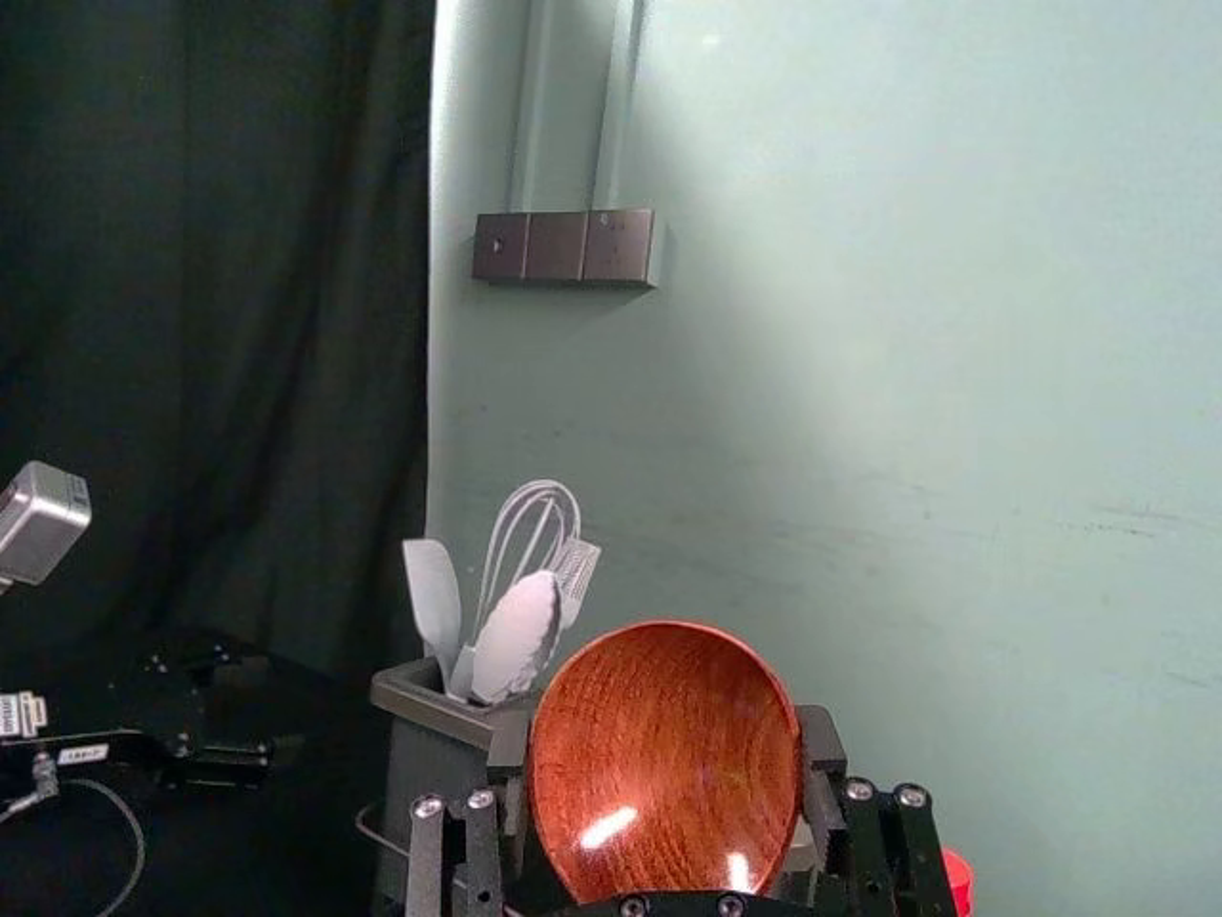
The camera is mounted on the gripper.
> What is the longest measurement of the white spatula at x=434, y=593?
7.8 cm.
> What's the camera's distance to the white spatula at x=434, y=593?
42.1 cm.
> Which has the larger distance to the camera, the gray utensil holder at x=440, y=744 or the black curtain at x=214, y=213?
The black curtain.
